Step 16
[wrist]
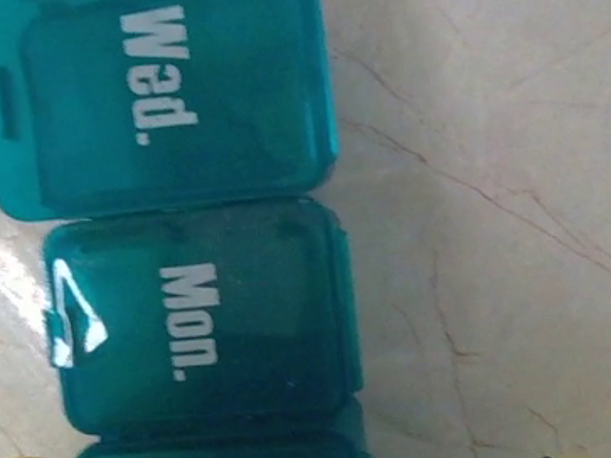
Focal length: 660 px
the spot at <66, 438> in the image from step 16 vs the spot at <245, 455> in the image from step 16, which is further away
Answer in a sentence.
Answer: That's the spot at <66, 438> in the image from step 16.
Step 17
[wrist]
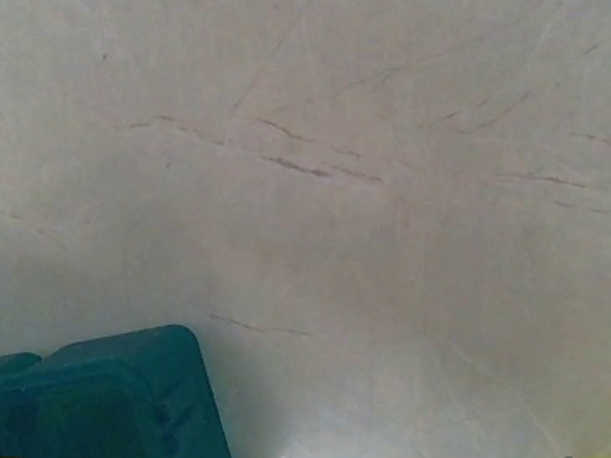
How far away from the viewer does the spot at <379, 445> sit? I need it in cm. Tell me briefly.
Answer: Around 10 centimeters.
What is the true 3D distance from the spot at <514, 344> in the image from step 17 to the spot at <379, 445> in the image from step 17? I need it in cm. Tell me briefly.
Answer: Around 3 centimeters, point to point.
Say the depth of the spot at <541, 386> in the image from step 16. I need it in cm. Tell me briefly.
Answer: Maybe 10 centimeters.
